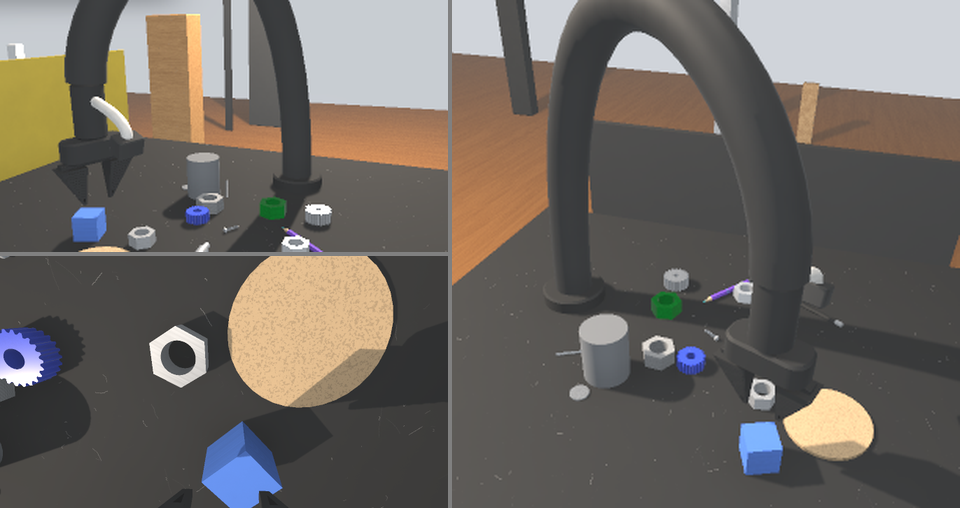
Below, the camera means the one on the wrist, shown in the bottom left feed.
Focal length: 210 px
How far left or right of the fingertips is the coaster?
right: 5 centimetres
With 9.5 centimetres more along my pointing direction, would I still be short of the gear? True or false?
false
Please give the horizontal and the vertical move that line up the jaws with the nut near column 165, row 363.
left: 4 centimetres and up: 6 centimetres
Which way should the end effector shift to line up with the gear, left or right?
left
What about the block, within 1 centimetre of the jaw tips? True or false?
false
